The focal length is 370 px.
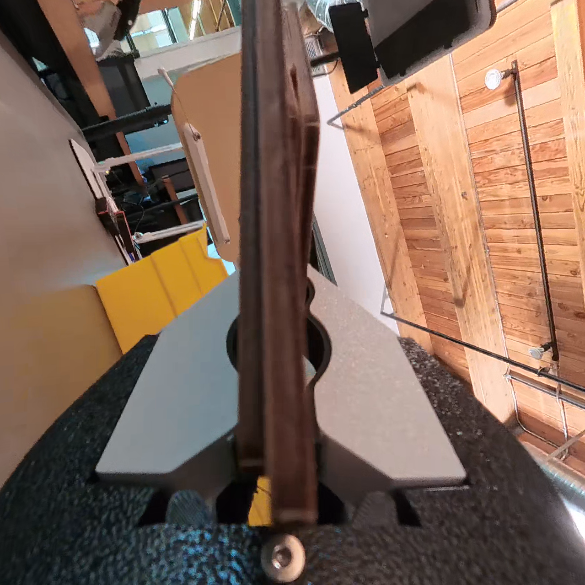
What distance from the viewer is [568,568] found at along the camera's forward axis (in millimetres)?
53

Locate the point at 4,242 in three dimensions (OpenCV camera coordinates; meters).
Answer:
(-0.137, -0.023, 0.170)

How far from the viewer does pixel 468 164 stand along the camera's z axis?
11.095 feet

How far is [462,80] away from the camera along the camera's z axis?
10.315 ft

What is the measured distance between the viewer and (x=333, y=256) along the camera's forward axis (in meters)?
4.577

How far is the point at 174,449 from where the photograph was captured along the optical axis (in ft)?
0.216

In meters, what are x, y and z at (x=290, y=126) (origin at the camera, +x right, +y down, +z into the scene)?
(-0.001, -0.032, 0.072)

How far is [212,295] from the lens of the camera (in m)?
0.109

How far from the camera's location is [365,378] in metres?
0.083

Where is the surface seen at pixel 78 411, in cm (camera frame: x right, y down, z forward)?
(-4.3, 2.4, 7.2)

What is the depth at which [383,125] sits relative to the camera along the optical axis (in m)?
4.267

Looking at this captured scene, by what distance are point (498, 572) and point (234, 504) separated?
0.140 meters

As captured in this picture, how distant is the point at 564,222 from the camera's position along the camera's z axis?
9.302 feet

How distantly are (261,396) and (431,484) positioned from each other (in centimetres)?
3.3
